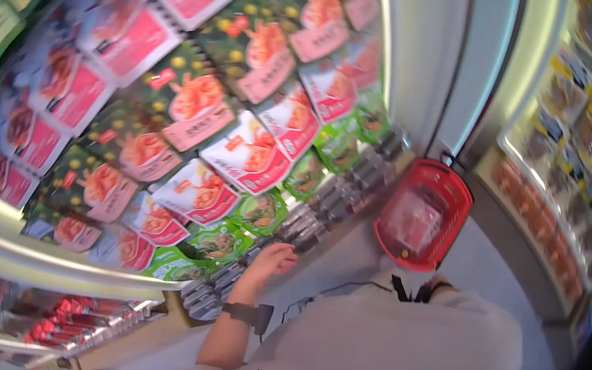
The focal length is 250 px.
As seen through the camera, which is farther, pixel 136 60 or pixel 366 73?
pixel 366 73

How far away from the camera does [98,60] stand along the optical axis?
0.31 m

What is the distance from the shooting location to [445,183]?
1144 millimetres

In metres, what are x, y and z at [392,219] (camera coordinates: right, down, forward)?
(0.487, 0.175, 1.179)

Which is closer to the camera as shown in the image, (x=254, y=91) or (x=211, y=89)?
(x=211, y=89)

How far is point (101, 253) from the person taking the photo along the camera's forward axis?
23.53 inches

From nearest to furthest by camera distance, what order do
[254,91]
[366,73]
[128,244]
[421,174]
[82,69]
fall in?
[82,69]
[254,91]
[128,244]
[366,73]
[421,174]

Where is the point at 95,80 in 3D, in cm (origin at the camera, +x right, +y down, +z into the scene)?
(-38.0, -19.9, 33.3)

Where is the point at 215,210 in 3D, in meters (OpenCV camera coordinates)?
(-0.246, 0.081, 0.745)

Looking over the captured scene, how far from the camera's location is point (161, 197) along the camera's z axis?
600 millimetres

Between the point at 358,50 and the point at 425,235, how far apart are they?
37.84 inches

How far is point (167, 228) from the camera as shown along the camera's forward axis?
0.72m

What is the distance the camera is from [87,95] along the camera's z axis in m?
0.34

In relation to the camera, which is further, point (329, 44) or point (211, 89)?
point (329, 44)

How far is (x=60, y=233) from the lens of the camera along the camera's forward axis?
43.8 centimetres

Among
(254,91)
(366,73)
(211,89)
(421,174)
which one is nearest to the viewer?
(211,89)

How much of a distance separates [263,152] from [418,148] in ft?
3.03

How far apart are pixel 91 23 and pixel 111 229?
60.1 centimetres

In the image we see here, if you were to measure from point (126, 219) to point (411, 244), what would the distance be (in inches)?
50.56

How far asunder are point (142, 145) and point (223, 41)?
0.899 feet

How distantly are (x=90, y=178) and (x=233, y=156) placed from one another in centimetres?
37.3

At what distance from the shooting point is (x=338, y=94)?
2.365ft

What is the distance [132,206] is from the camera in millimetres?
600
